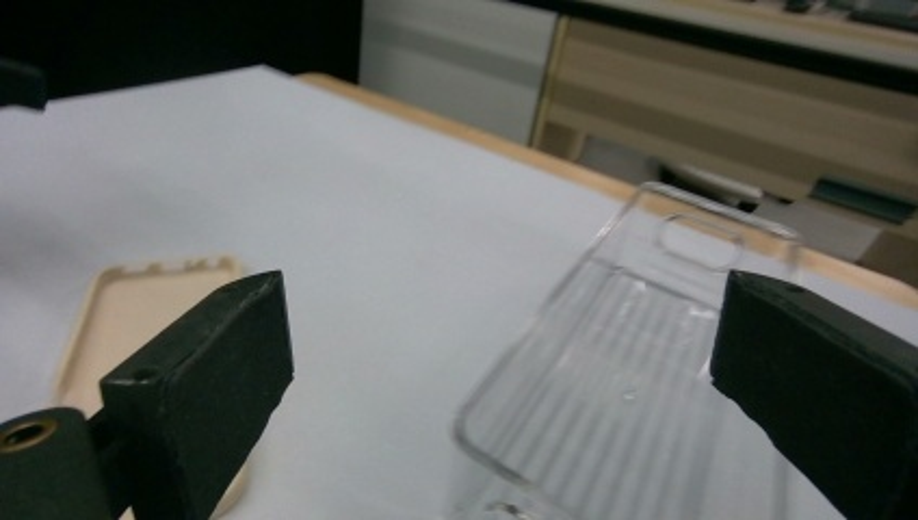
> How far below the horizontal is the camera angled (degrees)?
35 degrees
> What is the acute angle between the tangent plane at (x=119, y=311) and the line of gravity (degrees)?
89 degrees
